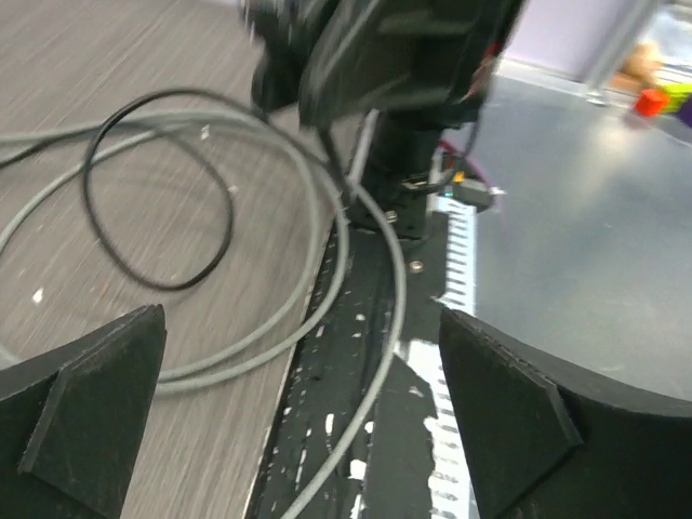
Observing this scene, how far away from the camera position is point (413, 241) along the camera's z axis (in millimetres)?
426

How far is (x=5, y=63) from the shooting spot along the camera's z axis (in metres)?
0.475

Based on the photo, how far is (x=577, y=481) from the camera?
7.7 centimetres

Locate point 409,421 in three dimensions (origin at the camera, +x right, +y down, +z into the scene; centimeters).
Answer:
(4.2, 11.0, 32.1)

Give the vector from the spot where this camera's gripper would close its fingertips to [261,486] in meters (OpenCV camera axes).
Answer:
(-0.038, 0.120, 0.131)

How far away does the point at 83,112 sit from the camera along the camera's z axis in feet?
1.485

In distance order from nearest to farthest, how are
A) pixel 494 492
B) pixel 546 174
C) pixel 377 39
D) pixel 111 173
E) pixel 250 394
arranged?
pixel 494 492 → pixel 377 39 → pixel 250 394 → pixel 111 173 → pixel 546 174

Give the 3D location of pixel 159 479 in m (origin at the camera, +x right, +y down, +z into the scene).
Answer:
(-0.111, 0.131, 0.268)

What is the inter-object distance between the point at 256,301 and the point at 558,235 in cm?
30.5

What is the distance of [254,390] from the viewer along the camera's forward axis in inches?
12.36

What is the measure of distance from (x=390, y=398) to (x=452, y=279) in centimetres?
12.8

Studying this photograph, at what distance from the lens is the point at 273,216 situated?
41.6 cm

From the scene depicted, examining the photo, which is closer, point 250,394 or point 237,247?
point 250,394

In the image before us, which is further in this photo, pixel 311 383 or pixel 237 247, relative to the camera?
pixel 237 247

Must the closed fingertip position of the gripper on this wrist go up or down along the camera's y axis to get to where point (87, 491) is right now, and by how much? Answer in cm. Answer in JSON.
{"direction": "down", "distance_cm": 3.0}

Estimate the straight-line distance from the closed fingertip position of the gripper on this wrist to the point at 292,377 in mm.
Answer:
191

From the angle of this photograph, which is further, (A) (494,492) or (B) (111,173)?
(B) (111,173)

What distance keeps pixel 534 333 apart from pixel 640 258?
0.557 feet

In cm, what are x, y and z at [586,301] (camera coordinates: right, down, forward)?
(21.0, 3.7, 42.6)

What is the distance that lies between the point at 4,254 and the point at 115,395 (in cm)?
31.0

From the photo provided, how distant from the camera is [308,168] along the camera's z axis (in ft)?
1.523

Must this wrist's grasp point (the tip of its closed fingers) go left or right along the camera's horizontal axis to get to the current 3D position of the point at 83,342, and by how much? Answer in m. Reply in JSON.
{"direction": "left", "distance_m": 0.047}

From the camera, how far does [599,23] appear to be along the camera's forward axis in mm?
637

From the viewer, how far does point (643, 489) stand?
0.064 meters

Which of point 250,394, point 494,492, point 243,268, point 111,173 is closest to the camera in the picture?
point 494,492

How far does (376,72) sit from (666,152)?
61.4 cm

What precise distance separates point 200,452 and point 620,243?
0.436 meters
